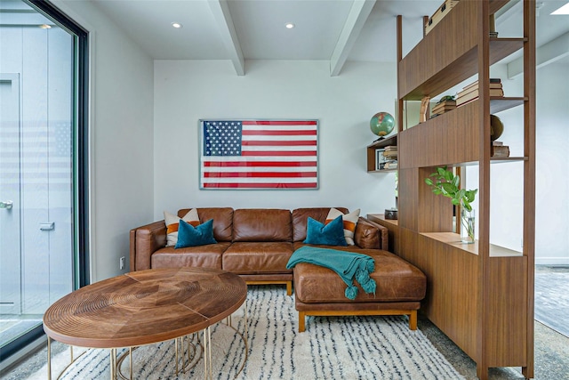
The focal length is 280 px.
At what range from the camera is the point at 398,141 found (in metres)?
2.76

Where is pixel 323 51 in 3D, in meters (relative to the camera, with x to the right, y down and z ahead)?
(0.50, -1.79, 3.55)

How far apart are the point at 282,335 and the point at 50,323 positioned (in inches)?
56.1

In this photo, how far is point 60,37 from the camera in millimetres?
2334

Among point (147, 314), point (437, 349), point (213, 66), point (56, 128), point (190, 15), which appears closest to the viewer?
point (147, 314)

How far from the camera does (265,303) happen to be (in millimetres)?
2658

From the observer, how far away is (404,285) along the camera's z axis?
82.8 inches

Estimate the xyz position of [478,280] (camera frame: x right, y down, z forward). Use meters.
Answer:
(1.14, 0.53, 1.61)

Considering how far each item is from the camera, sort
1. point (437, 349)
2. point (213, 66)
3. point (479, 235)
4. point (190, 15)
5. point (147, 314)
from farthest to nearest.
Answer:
point (213, 66), point (190, 15), point (437, 349), point (479, 235), point (147, 314)

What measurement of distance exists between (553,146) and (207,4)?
16.0 ft

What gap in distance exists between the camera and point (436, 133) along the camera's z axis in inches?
83.0

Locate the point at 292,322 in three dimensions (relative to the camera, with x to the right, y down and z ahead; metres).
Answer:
(0.06, 1.10, 2.28)

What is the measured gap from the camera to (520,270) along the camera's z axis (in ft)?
5.21

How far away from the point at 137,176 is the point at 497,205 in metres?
5.04

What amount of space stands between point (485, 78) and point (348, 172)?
7.71 ft

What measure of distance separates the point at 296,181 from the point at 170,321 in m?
2.79

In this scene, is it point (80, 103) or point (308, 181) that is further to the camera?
point (308, 181)

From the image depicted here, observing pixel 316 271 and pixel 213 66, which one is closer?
pixel 316 271

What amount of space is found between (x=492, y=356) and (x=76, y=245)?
10.6ft

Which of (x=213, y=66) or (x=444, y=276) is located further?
(x=213, y=66)

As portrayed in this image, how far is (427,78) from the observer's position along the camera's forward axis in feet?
7.32

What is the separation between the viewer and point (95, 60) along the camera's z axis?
103 inches

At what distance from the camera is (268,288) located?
3.08 meters
